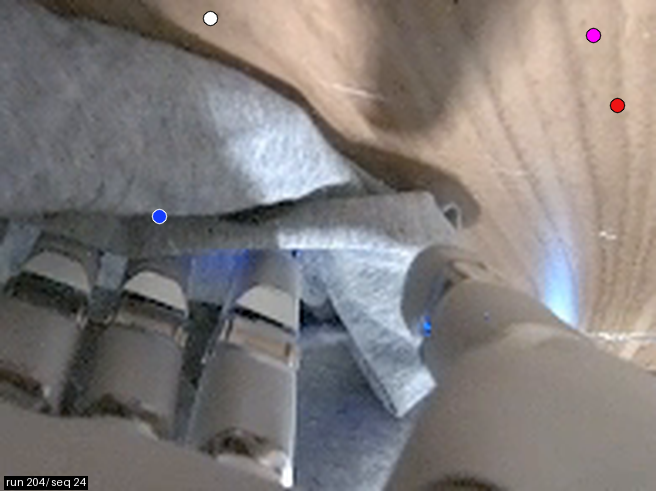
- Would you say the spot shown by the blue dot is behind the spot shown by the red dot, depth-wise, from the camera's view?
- No.
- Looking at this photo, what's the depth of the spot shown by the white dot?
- Approx. 12.1 cm.
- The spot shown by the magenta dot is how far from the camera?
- Approx. 14.1 cm.
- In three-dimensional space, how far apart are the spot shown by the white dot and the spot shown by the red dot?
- Approx. 9.0 cm.
